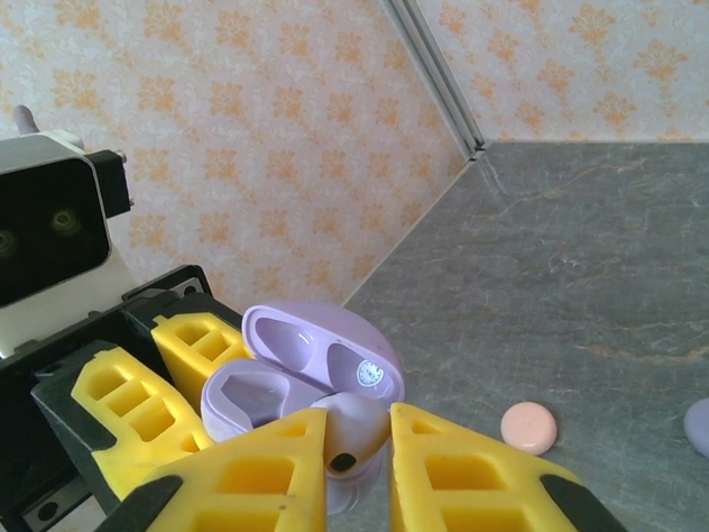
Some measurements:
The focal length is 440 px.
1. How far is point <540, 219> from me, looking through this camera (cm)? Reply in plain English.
From where the picture was taken, point <540, 219> is about 59.8 centimeters away.
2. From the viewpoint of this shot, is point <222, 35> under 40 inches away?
yes
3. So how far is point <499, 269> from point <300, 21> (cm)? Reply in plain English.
The real-world distance between point <499, 269> and point <300, 21> is approximately 47.8 centimeters.
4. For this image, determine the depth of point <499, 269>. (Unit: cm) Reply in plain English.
From where the picture was taken, point <499, 269> is about 57.8 centimeters away.
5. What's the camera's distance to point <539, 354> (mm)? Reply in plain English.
The estimated depth of point <539, 354> from the camera is 460 millimeters.
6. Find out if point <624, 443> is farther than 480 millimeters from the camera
no
